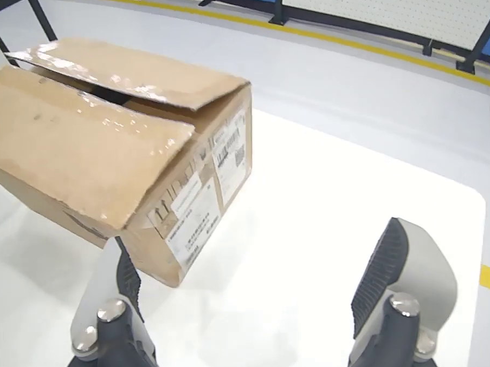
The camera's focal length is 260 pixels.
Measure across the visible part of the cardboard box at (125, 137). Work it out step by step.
Real size ≈ 35.9 cm
Edges: (1, 69), (233, 197)
Size in pixels = √((233 - 1)² + (197 - 69)²) = 265 px
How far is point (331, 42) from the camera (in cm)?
191.2
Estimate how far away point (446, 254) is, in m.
0.382
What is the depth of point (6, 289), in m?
0.361
